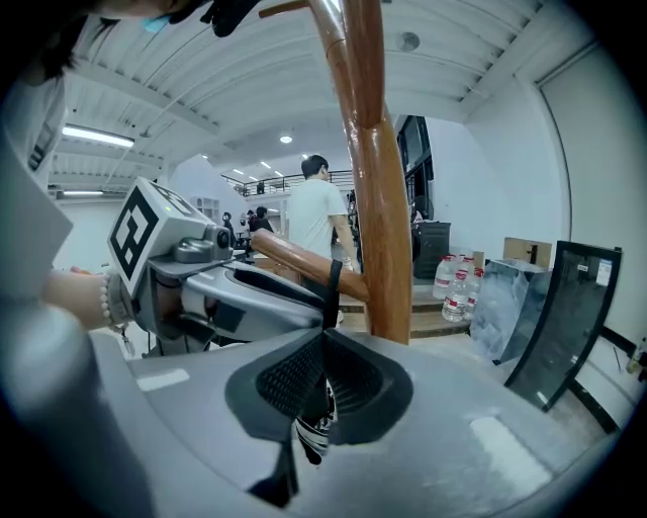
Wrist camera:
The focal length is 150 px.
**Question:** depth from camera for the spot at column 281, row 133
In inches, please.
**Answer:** 181.7

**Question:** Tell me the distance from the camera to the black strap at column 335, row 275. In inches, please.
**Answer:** 3.9

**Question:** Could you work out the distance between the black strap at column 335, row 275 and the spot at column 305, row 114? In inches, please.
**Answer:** 95.1

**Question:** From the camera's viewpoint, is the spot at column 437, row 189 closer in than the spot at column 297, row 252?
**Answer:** no

